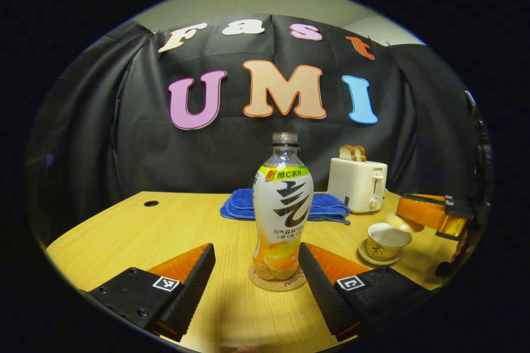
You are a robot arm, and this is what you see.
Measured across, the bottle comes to 2 inches.
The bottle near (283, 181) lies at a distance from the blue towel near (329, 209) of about 12 inches.
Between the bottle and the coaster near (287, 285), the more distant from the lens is the coaster.
